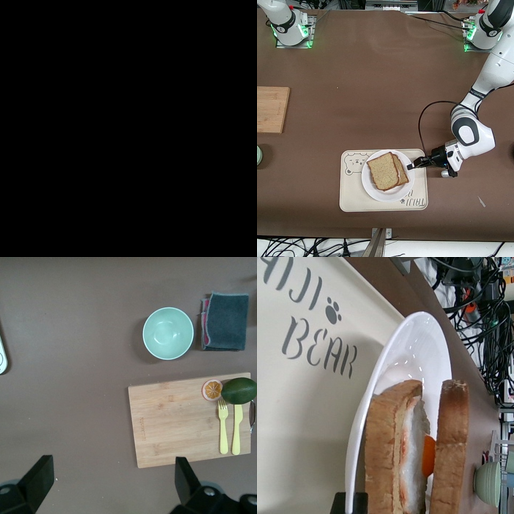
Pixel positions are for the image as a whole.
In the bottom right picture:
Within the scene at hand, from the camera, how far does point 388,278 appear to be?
31.2cm

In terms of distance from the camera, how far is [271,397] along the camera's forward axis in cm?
16.1

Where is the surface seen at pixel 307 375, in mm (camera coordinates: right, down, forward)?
(-52, -7, 189)

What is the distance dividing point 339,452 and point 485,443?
2.622 feet

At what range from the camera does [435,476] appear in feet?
0.59

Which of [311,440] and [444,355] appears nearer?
[311,440]

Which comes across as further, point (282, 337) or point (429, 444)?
point (429, 444)

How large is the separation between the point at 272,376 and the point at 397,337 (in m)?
0.08

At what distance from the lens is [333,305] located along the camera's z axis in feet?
0.71

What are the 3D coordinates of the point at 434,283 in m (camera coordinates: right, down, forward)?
(0.077, -0.162, 0.463)

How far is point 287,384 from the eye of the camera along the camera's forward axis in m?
0.17

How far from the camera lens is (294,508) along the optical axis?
17.1 cm

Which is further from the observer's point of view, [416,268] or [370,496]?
[416,268]

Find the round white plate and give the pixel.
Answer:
(381, 383)

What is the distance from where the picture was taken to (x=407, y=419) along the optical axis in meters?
0.18

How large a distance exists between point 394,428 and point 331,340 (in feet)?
0.31

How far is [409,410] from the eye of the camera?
0.620ft

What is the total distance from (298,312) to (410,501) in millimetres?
144
